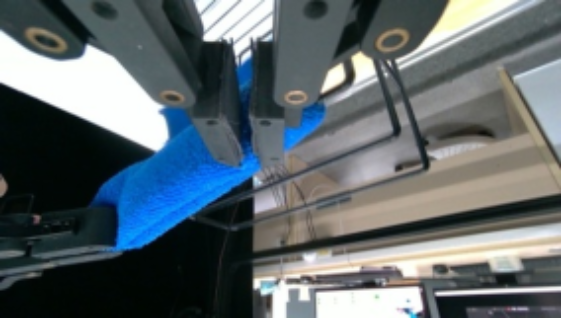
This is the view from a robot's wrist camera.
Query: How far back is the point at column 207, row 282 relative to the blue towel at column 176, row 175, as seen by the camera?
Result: 1.27 m behind.
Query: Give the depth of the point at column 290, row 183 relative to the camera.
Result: Looks like 1.77 m.
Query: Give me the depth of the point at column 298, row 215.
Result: Its depth is about 1.66 m.
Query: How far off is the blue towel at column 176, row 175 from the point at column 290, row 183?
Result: Somewhere around 1.63 m.
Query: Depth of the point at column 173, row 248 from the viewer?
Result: Roughly 1.45 m from the viewpoint.
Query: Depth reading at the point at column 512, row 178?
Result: 1.09 m or so.
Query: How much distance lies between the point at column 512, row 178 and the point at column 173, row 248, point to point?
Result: I'd say 1.52 m.
